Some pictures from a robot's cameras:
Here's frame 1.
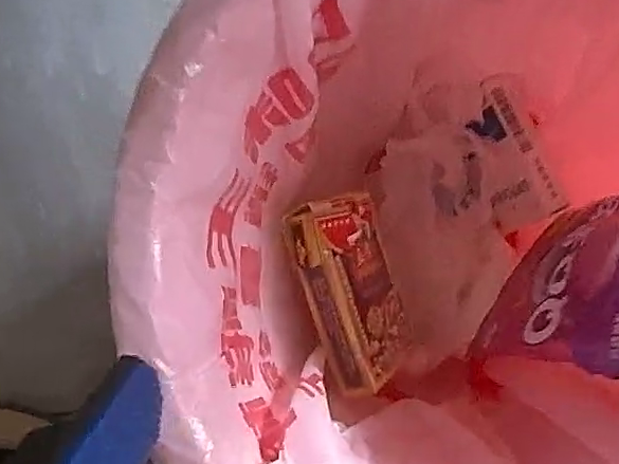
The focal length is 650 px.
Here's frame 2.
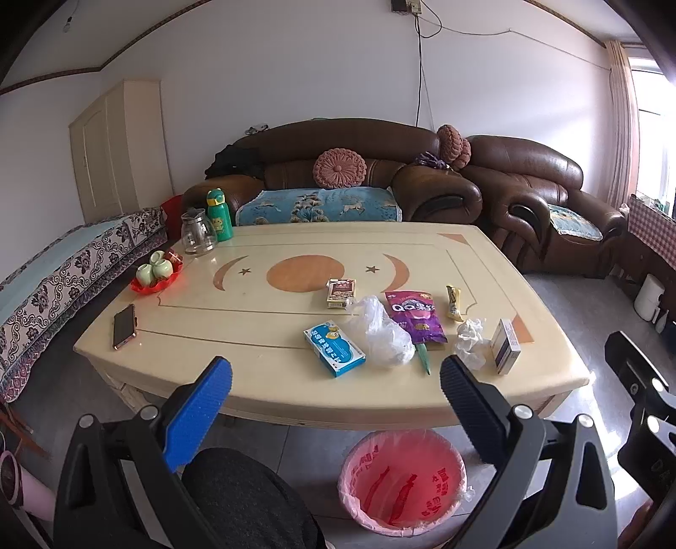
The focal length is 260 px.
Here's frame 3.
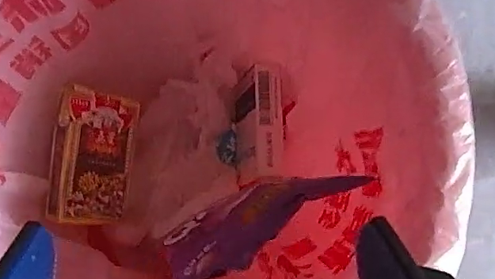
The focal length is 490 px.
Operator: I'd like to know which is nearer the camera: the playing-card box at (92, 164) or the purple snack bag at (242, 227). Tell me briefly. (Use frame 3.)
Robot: It's the purple snack bag.
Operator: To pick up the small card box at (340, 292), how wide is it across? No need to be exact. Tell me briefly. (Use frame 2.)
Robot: Looks like 6 centimetres.
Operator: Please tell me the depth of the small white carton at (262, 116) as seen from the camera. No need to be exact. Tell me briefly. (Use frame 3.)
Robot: Depth: 35 centimetres.
